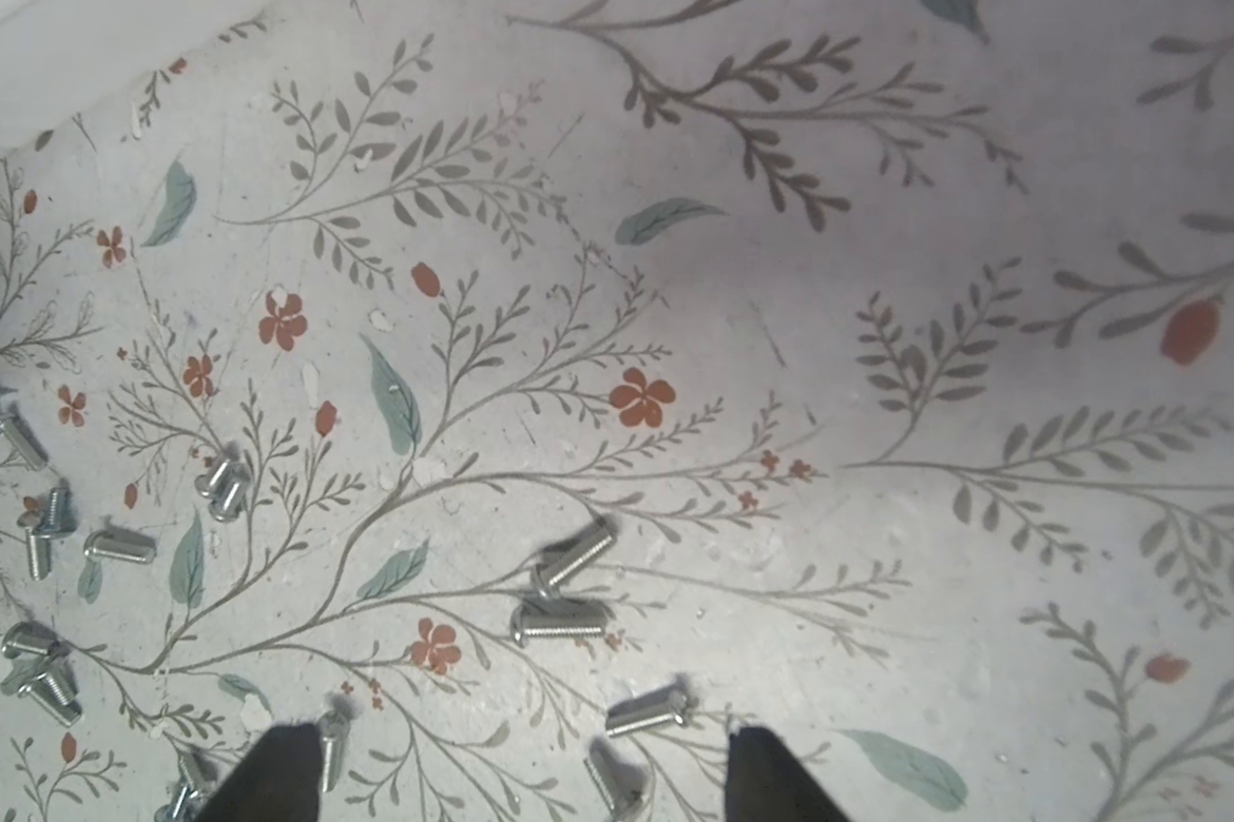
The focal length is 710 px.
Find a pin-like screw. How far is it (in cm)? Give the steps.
Pixel: (542, 620)
Edge pixels: (511, 624), (608, 613)
Size in the image = sqrt((608 - 511)**2 + (624 - 613)**2) = 98 px
Physical size ~ 2.5 cm
Depth = focal length * physical size / size in the image = 710 * 2.5 / 98 = 18.1 cm
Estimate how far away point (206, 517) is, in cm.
22.4
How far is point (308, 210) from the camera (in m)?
0.198
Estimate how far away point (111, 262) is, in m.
0.227
